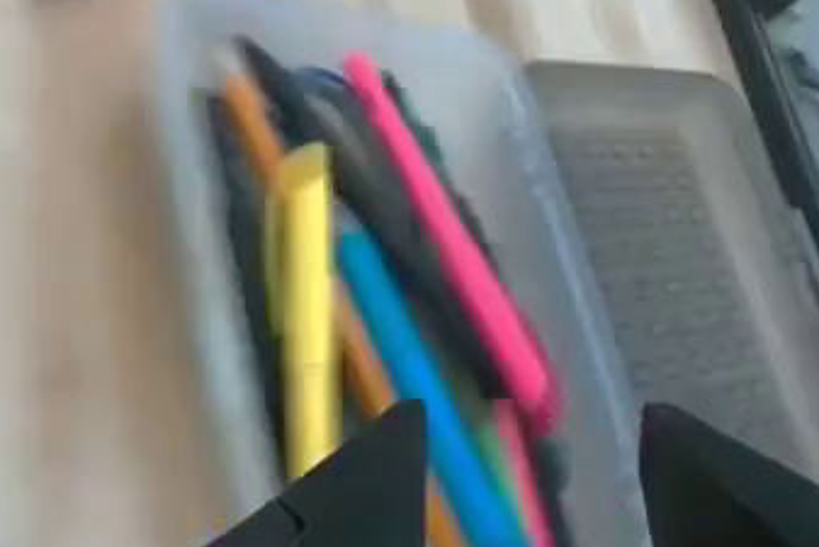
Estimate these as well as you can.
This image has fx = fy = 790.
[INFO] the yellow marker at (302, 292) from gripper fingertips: 11 cm
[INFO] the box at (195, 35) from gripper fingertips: 20 cm
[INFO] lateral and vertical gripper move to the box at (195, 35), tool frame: left: 10 cm, then up: 5 cm
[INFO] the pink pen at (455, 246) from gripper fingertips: 14 cm
